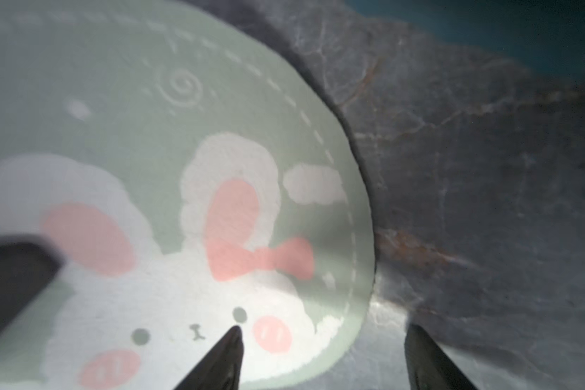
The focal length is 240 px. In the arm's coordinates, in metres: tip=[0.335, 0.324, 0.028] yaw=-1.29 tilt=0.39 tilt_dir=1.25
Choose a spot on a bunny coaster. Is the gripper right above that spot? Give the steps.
Bunny coaster: pixel (167, 220)
Where the gripper would land: (331, 322)
Offset right in the image ≈ -0.067 m
Offset up in the image ≈ 0.043 m
Image right, in the arm's axes = (cos(yaw), sin(yaw)) = (cos(-1.29), sin(-1.29)) = (0.277, -0.961)
Image up, in the arm's axes = (-sin(yaw), cos(yaw)) = (0.961, 0.277)
Move = offset right × image right + offset up × image up = -0.067 × (0.277, -0.961) + 0.043 × (0.961, 0.277) = (0.023, 0.076) m
Goal = tip + move = (0.335, 0.324) + (0.023, 0.076) = (0.358, 0.400) m
Distance to move = √(0.023² + 0.076²) = 0.079 m
Lined up (within 0.02 m)? 0.079 ≥ 0.02, so no
